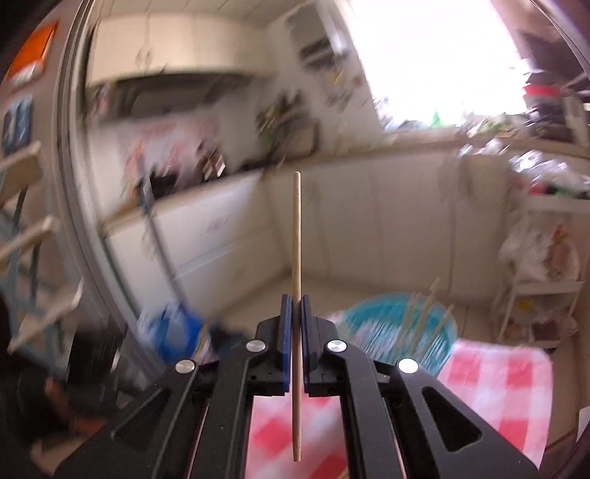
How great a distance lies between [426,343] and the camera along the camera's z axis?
8.08 inches

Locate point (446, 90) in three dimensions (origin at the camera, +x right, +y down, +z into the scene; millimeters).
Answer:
(926, -975, 918)

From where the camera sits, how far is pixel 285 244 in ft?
5.153

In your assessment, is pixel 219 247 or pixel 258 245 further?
pixel 258 245

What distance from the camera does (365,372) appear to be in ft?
0.212

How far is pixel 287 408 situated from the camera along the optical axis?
29.1cm

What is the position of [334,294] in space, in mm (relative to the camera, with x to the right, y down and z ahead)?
(223, 285, 1319)

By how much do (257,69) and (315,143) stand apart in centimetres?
82.1

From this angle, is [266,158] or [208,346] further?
[266,158]

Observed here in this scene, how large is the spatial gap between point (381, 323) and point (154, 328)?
820mm

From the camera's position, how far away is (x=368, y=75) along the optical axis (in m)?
1.160

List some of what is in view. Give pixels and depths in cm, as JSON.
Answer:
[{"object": "blue cup", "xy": [395, 327], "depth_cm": 25.5}]

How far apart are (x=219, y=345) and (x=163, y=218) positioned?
2.215 feet

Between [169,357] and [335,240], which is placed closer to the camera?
[169,357]

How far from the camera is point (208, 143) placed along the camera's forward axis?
4.705 feet

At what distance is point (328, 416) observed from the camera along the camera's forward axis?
10.41 inches

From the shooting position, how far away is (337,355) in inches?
2.93

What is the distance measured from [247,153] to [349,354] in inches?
82.19
